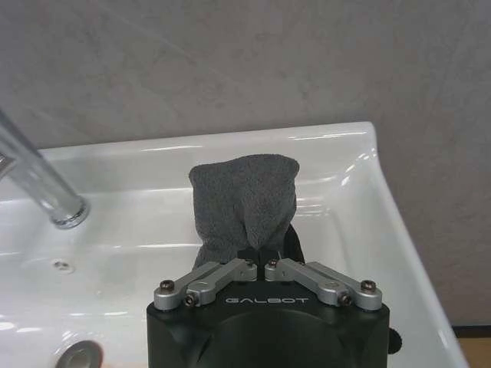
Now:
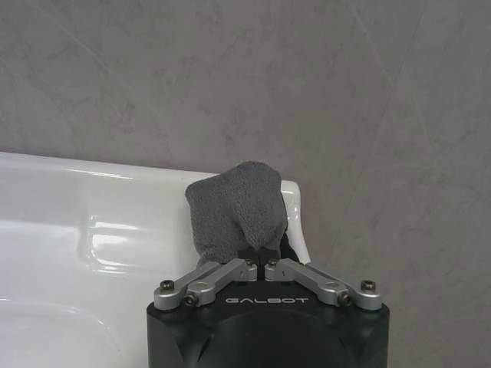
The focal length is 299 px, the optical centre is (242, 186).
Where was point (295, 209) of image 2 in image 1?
[372, 148]
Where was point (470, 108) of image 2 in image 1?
out of view
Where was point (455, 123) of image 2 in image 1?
out of view
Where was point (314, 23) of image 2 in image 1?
out of view
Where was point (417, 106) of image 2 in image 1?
out of view
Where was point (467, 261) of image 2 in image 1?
out of view
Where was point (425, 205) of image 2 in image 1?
out of view
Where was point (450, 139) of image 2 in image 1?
out of view
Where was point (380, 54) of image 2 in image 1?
out of view
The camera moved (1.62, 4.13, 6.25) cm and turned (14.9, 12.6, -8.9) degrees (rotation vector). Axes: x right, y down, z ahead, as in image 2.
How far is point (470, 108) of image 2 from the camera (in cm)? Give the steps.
Match in image 1: out of view, so can't triangulate
Estimated depth ≈ 30.0 cm
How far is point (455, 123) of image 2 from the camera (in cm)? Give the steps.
Match in image 1: out of view, so can't triangulate
Estimated depth ≈ 30.9 cm
